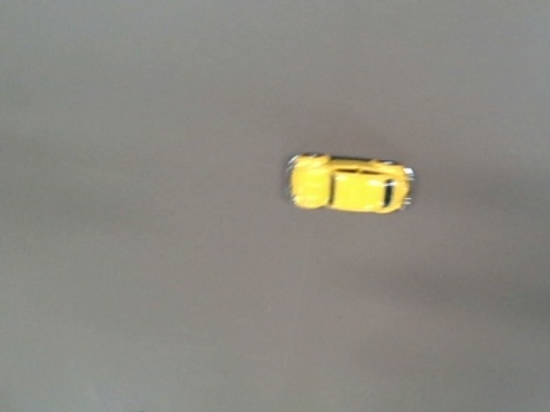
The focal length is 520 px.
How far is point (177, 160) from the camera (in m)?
0.481
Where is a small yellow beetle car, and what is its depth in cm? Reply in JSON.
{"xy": [345, 183], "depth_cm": 45.2}
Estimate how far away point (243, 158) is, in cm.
47.9
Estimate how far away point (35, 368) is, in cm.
56.9
